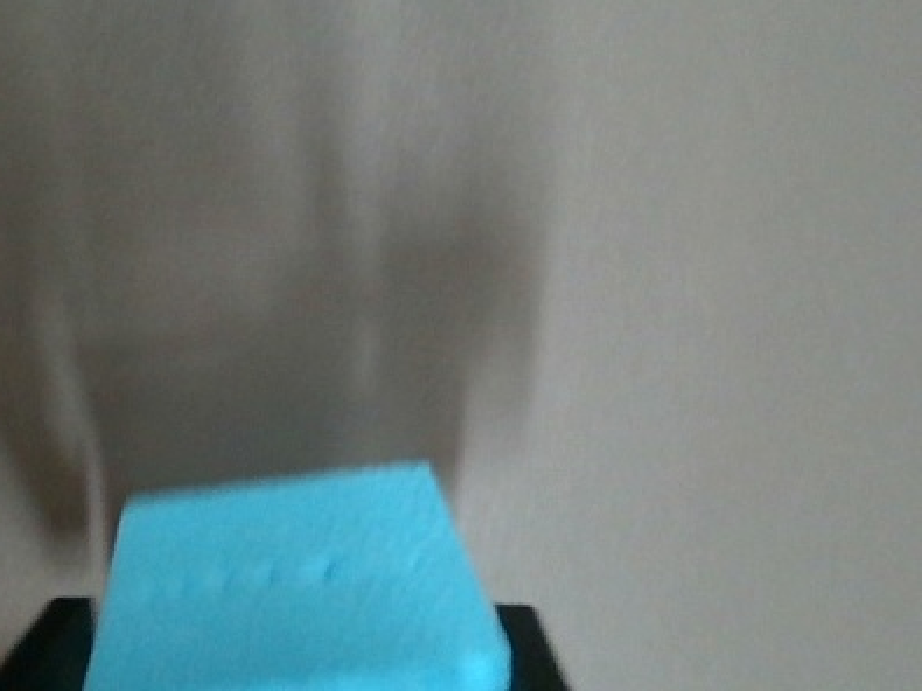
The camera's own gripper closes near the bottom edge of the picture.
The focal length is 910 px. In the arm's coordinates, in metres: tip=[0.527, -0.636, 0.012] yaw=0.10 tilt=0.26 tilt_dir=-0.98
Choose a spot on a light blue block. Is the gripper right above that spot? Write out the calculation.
Light blue block: pixel (299, 680)
Where the gripper would land: (293, 669)
Offset right in the picture: about 0.000 m
Offset up in the picture: about 0.027 m
Picture right, in the arm's axes = (cos(yaw), sin(yaw)) = (cos(0.10), sin(0.10)) = (0.995, 0.100)
Picture up, in the arm's axes = (-sin(yaw), cos(yaw)) = (-0.100, 0.995)
Move = offset right * picture right + offset up * picture up = 0.000 * (0.995, 0.100) + 0.027 * (-0.100, 0.995) = (-0.003, 0.027) m
Goal = tip + move = (0.527, -0.636) + (-0.003, 0.027) = (0.524, -0.609) m
Length of the move = sqrt((-0.003)^2 + 0.027^2) = 0.027 m
Lined up (within 0.02 m)? 0.027 >= 0.02, so no
